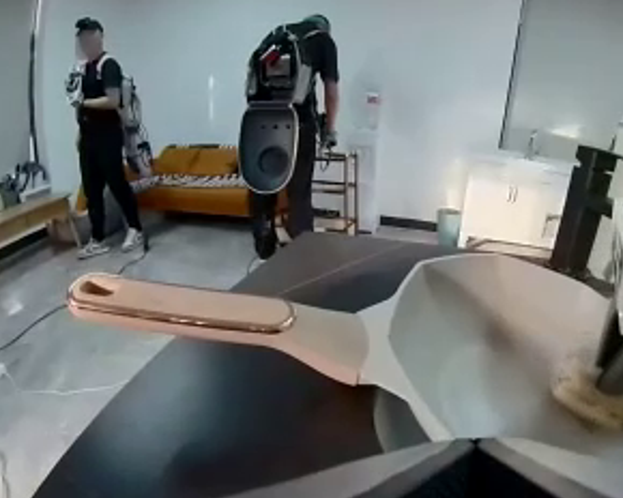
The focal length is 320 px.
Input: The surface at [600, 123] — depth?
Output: Approximately 182.3 cm.
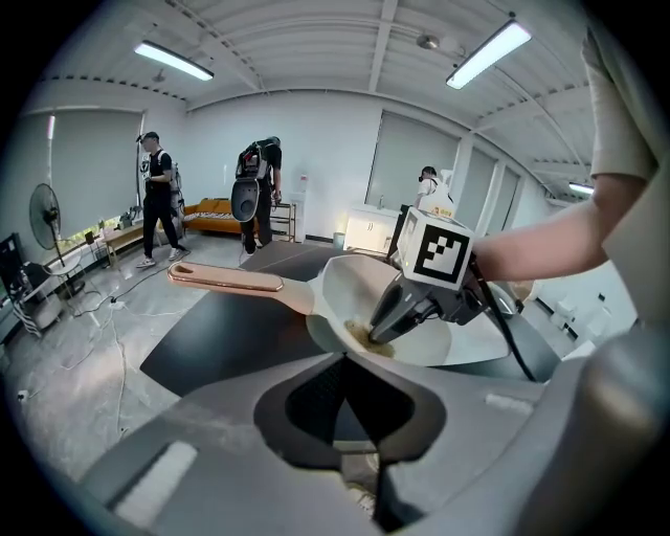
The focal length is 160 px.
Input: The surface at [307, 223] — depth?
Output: Approximately 273.0 cm.
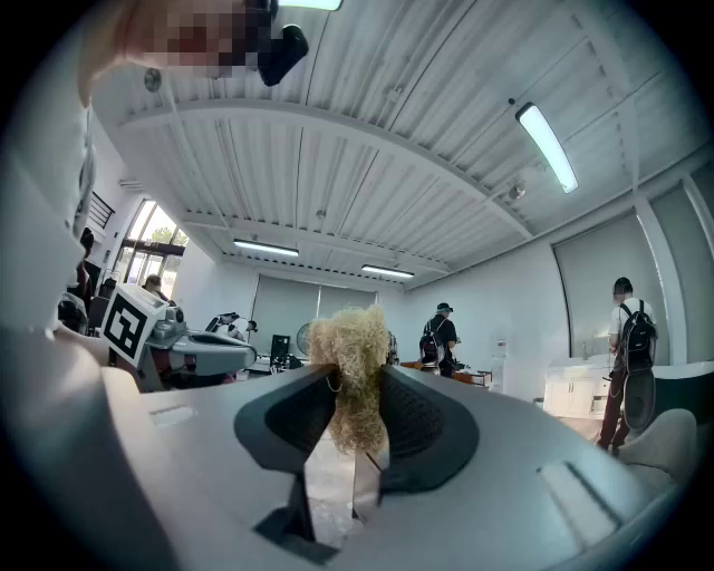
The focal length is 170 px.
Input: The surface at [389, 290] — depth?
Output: Approximately 502.8 cm.
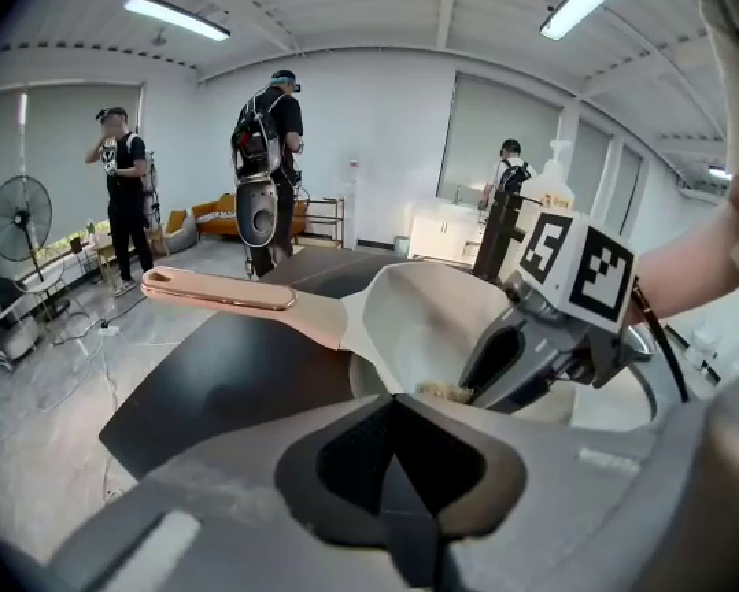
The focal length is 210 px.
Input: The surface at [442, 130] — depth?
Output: Approximately 192.7 cm.
